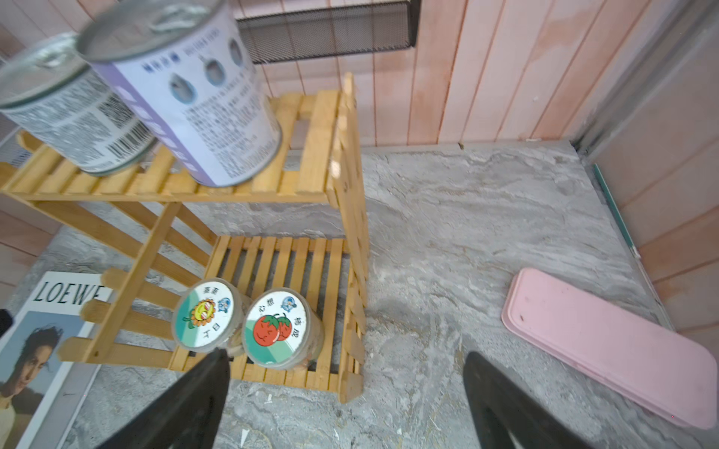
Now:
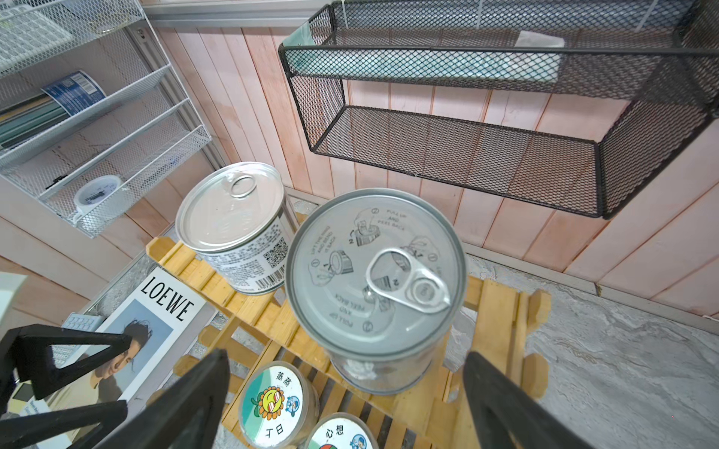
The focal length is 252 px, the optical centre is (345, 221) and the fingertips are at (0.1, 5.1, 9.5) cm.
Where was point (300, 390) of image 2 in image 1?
[229, 292]
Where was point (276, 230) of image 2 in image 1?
[102, 79]
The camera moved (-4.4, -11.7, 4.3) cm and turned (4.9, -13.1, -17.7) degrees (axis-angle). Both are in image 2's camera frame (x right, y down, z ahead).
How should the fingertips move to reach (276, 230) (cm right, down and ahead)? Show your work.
Match in image 1: (102, 79)
Lens distortion: small
With the camera's turn undone = (102, 79) rotated by (-4.9, 13.1, 17.7) degrees = (240, 78)
Shift in y = 78 - 230 = -152 px
Pixels from centre = 78 - 221 = -143 px
Depth = (focal length * move down - pixels from centre * move ahead) / shift = (252 * (-11.7) - (-143) * 4.3) / (-152) = (-2948.4 - (-614.9)) / (-152) = -2333.5 / (-152) = 15.4 cm
Right of the camera = (x - centre x) * depth / focal length = (276 - 345) * 15.4 / 252 = -4.2 cm
Down from the camera = (y - centre y) * depth / focal length = (230 - 221) * 15.4 / 252 = 0.5 cm
Offset = (right, down, depth) - fingertips = (-4.2, 0.5, 15.4) - (0.1, 5.1, 9.5) = (-4.3, -4.6, 5.9) cm
Between the fingers? no
